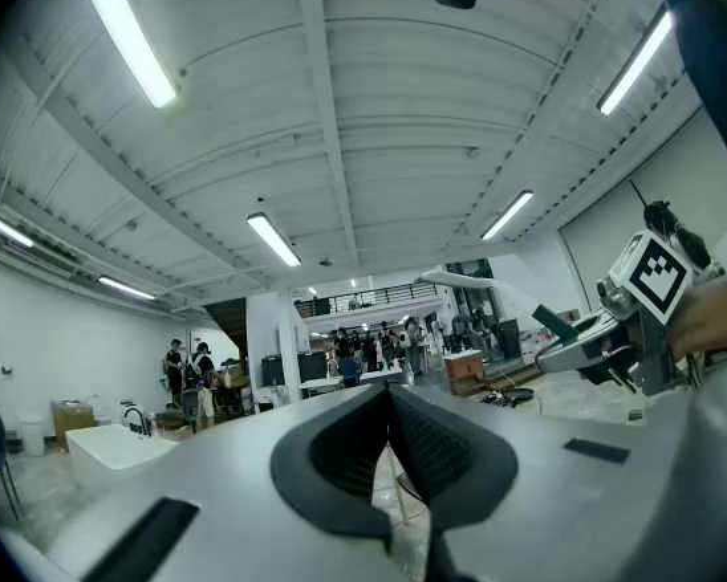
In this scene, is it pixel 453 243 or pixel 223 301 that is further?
pixel 223 301

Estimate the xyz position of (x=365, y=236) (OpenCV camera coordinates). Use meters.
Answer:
(0.023, -0.872, 3.137)

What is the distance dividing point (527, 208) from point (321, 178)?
11.393ft

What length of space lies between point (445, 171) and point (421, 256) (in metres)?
2.221

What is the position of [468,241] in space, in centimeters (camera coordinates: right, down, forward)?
(223.1, -105.6, 382.6)

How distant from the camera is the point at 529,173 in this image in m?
1.876

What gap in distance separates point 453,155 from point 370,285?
3933mm

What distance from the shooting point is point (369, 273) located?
156.25 inches

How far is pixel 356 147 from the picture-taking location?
5.160 ft

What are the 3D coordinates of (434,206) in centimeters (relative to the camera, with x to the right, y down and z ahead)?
(96.8, -119.0, 253.1)

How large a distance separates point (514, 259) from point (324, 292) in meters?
5.240

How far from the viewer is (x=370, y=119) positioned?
1.314 meters

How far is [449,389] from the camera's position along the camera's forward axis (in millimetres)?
3445

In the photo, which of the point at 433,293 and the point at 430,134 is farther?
the point at 433,293

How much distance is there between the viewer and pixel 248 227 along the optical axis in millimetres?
2409

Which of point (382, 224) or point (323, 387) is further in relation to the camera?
point (323, 387)

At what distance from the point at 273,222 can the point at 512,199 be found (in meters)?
3.491

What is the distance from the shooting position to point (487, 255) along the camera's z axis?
13.235 ft

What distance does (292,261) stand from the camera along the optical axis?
2.849 m

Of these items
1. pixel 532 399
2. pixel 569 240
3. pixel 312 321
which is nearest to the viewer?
pixel 532 399

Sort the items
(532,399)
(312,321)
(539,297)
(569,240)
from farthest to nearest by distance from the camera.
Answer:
(312,321) → (539,297) → (569,240) → (532,399)

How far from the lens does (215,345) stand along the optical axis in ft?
16.989

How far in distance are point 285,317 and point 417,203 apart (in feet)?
10.124
